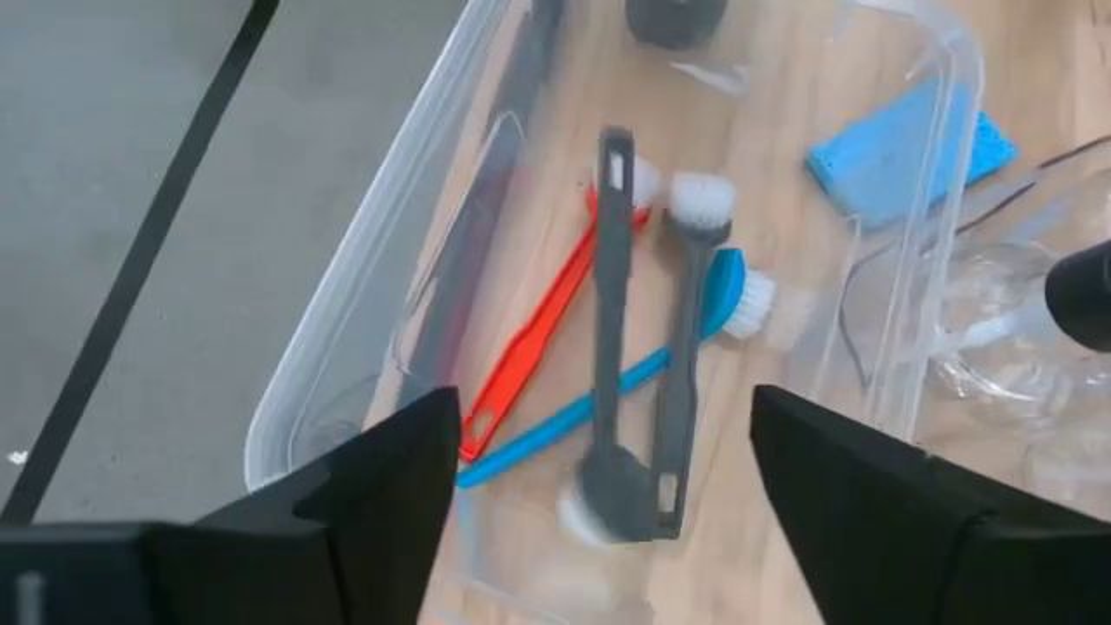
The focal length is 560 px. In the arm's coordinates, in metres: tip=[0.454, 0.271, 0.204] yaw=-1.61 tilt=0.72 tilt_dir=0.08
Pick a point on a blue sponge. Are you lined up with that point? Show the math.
Blue sponge: at (865, 164)
Spot straight below the gripper: (620, 490)
Offset right in the image ≈ 0.156 m
Offset up in the image ≈ 0.186 m
Image right, in the arm's axes = (cos(yaw), sin(yaw)) = (cos(-1.61), sin(-1.61)) = (-0.039, -0.999)
Image up, in the arm's axes = (-sin(yaw), cos(yaw)) = (0.999, -0.039)
Move = offset right * image right + offset up * image up = 0.156 * (-0.039, -0.999) + 0.186 * (0.999, -0.039) = (0.180, -0.163) m
New position = tip + move = (0.454, 0.271) + (0.180, -0.163) = (0.634, 0.108) m
Distance to move = sqrt(0.180^2 + (-0.163)^2) = 0.243 m
Lined up (within 0.02 m)? 0.243 >= 0.02, so no
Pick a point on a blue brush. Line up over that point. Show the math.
Blue brush: at (723, 301)
Spot straight below the gripper: (620, 490)
Offset right in the image ≈ 0.057 m
Offset up in the image ≈ 0.091 m
Image right, in the arm's axes = (cos(yaw), sin(yaw)) = (cos(-1.61), sin(-1.61)) = (-0.039, -0.999)
Image up, in the arm's axes = (-sin(yaw), cos(yaw)) = (0.999, -0.039)
Move = offset right * image right + offset up * image up = 0.057 * (-0.039, -0.999) + 0.091 * (0.999, -0.039) = (0.089, -0.060) m
New position = tip + move = (0.454, 0.271) + (0.089, -0.060) = (0.543, 0.211) m
Distance to move = sqrt(0.089^2 + (-0.060)^2) = 0.107 m
Lined up before the move (within 0.02 m)? 0.107 >= 0.02, so no
